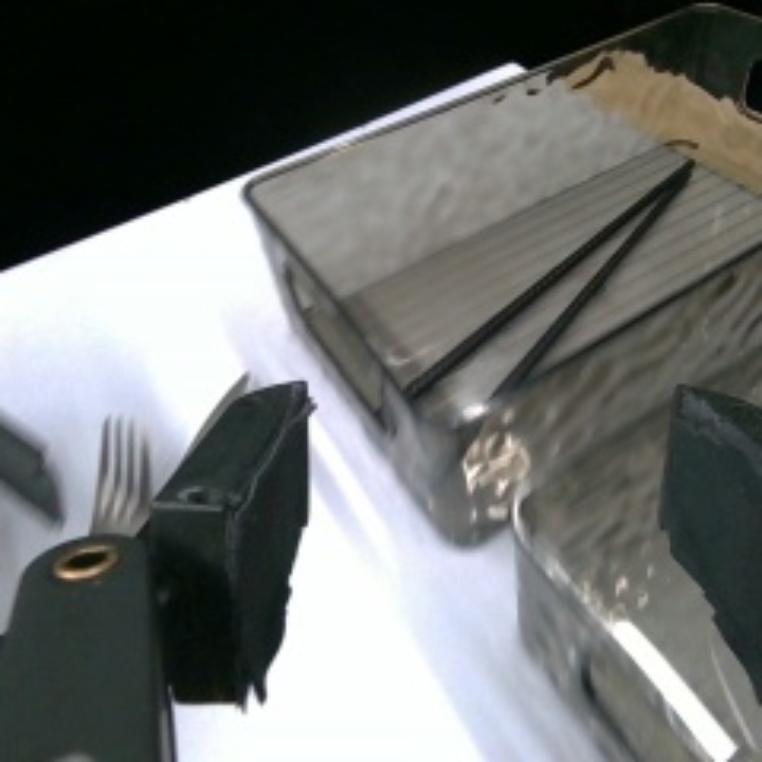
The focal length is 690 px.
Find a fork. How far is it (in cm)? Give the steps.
Position in the image: (122, 509)
Opposite edges: (100, 473), (151, 479)
Apparent size = √((151 − 100)² + (479 − 473)²) = 51 px
Physical size ≈ 2.0 cm
Distance = focal length × physical size ÷ apparent size = 690 × 2.0 ÷ 51 = 27.1 cm
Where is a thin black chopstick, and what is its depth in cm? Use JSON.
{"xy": [515, 309], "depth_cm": 32.2}
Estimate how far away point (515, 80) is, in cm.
32.3
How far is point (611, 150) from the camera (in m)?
0.381
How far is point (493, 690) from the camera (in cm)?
21.4
